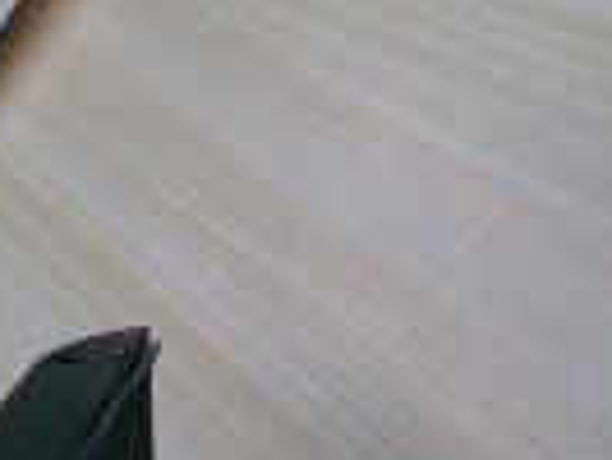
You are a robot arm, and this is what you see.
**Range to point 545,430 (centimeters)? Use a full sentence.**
The camera sees point 545,430 at a depth of 14.3 cm.

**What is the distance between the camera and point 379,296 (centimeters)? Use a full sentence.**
The distance from the camera to point 379,296 is 16.4 cm.

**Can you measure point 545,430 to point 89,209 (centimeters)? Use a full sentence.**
distance from point 545,430 to point 89,209 is roughly 9.7 cm

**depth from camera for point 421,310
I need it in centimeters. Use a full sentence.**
The range from the camera to point 421,310 is 16.0 cm.

